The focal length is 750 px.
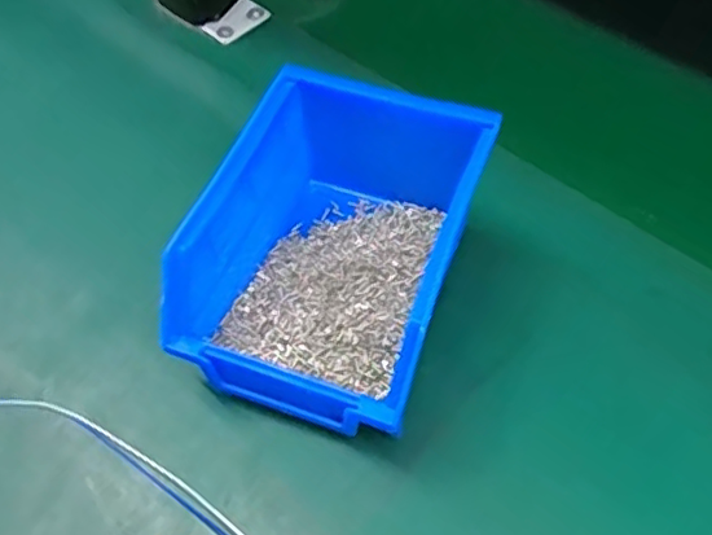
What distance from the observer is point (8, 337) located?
357 millimetres

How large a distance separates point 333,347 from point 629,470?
0.135 m

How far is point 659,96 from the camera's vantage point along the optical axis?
3.888 feet

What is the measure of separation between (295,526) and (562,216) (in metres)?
0.197

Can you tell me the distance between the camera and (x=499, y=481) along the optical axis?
31.7cm

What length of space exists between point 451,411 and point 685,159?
0.954m

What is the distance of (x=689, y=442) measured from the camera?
1.041 ft

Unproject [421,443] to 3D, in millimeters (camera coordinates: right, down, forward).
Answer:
(28, 76, 326)

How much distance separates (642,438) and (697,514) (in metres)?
0.035

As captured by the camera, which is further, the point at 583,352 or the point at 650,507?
the point at 583,352

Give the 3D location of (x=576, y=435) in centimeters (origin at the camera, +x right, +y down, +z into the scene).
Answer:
(9.5, 7.3, 32.4)

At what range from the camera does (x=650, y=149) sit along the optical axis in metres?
1.143

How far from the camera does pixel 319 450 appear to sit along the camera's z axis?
32.6 cm

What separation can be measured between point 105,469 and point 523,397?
185mm

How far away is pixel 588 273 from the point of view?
1.193ft

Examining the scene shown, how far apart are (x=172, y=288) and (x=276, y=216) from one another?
0.276ft

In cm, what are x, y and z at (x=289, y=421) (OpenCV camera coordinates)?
(-3.0, 6.8, 33.4)

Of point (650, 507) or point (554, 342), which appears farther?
point (554, 342)

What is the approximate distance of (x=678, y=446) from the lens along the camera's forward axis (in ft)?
1.040

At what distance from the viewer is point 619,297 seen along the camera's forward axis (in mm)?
355

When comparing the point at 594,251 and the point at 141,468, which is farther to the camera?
the point at 594,251
